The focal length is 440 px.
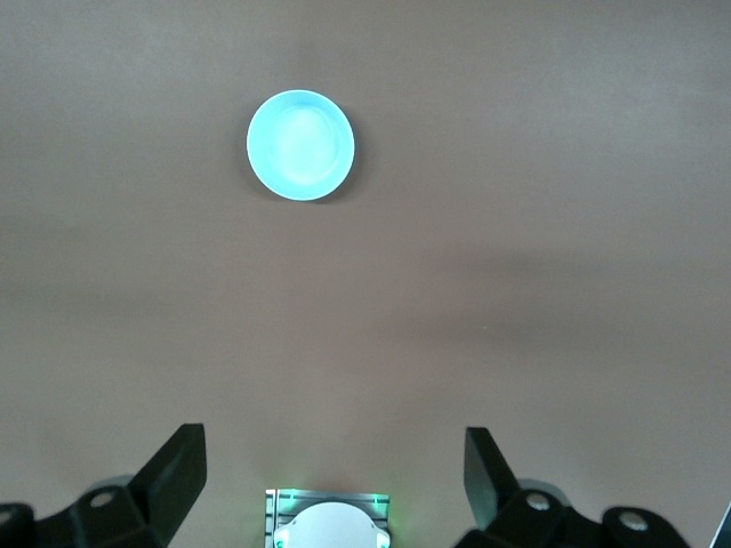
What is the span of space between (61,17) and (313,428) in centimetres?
59.1

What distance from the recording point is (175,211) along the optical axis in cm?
54.8

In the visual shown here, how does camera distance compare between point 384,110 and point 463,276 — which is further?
point 463,276

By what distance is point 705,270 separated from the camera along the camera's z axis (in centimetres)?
59.9

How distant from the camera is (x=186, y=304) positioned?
582mm

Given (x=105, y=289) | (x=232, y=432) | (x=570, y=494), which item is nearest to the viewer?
(x=105, y=289)

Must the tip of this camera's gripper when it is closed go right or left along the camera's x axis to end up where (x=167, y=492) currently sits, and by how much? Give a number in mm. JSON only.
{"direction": "left", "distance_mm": 45}

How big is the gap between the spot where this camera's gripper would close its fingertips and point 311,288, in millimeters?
427

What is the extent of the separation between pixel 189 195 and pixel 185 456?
46.8 cm

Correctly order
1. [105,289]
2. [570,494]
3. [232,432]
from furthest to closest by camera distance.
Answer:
[570,494], [232,432], [105,289]

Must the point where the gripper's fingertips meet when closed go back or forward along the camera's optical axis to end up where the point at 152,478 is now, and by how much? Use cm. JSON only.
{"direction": "back", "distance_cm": 4.8}

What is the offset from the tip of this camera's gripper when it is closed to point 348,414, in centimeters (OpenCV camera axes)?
(-1.7, 14.2, 47.4)

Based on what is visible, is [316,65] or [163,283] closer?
[316,65]

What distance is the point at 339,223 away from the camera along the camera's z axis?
0.562 m

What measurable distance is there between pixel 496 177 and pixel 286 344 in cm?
35.2

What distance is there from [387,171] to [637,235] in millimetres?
344

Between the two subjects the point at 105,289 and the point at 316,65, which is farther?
the point at 105,289

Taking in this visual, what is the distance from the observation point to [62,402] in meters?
0.615

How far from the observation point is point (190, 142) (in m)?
0.526

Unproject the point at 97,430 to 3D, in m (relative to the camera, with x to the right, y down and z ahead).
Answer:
(-0.390, 0.224, 0.630)

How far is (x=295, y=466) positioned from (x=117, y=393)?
27.5 centimetres

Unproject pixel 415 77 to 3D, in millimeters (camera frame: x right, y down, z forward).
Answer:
(55, -234, 518)

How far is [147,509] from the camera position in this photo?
11.3 centimetres

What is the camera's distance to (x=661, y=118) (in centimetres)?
54.0

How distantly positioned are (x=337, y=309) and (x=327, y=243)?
91 mm

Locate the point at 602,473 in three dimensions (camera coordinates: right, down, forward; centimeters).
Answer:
(36.7, 31.0, 68.6)

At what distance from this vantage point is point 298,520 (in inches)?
27.03
